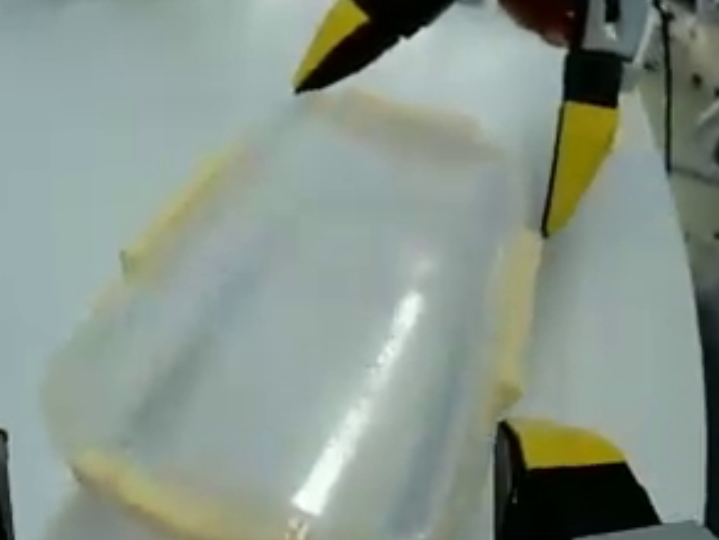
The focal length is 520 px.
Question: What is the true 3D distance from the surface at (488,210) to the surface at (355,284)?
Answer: 3.7 inches

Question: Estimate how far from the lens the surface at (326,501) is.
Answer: 6.7 inches

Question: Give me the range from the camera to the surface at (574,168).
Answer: 6.9 inches

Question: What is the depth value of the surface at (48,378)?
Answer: 7.2 inches

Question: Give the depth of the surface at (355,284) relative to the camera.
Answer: 9.4 inches

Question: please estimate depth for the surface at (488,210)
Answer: 11.1 inches

